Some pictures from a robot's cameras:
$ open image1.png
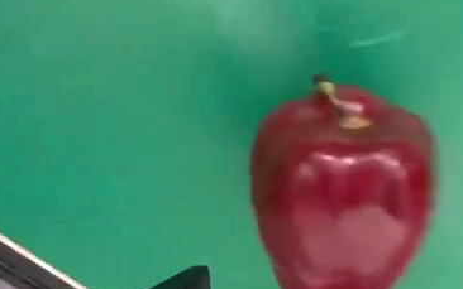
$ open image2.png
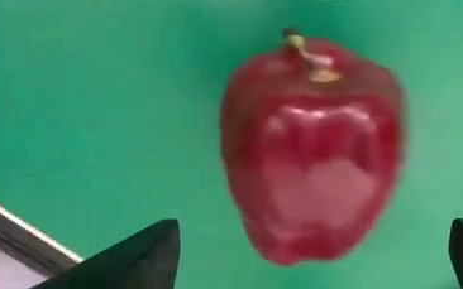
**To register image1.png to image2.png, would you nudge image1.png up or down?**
Up.

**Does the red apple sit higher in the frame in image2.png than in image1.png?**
Yes.

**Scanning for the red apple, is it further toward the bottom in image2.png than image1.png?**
No.

